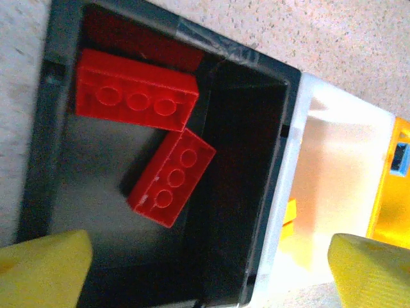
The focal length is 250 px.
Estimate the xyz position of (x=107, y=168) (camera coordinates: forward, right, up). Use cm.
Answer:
(16.8, -6.5, -1.0)

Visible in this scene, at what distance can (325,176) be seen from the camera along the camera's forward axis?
24.1 centimetres

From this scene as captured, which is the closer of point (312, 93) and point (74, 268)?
point (74, 268)

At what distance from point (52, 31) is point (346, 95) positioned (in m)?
0.17

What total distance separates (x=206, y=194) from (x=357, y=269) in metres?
0.12

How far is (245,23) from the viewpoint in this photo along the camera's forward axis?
0.21 m

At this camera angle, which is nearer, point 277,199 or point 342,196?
point 277,199

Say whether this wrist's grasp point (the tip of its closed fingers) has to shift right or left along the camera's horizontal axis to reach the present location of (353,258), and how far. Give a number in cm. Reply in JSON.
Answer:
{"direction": "right", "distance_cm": 4.5}

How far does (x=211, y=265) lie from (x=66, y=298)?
0.356 ft

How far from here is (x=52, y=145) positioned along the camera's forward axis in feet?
0.28

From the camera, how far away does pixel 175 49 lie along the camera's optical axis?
0.11m

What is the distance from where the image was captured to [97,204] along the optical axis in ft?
0.55

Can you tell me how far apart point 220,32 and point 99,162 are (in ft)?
0.44

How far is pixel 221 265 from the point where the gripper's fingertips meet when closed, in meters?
0.08

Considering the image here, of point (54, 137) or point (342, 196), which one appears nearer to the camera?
point (54, 137)

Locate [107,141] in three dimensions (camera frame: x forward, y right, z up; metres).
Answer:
(0.165, -0.065, 0.008)

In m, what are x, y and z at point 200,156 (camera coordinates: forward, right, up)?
(0.178, -0.003, -0.002)

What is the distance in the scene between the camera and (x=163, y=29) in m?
0.10

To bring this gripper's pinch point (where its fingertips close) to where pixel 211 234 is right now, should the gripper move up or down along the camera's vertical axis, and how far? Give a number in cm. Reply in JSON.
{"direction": "down", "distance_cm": 2.3}

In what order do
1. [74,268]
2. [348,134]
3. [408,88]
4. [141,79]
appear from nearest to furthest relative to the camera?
[74,268], [141,79], [348,134], [408,88]

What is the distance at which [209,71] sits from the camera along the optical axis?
14.1 centimetres

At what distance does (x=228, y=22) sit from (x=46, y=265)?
0.20 meters

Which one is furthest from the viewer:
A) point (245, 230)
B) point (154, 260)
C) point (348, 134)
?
point (348, 134)

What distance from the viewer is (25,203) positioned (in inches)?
3.30

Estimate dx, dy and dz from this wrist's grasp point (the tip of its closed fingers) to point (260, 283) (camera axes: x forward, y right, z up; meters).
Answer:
(0.058, 0.032, -0.045)

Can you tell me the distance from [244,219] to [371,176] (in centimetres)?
13.1

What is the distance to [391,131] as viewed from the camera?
0.20 metres
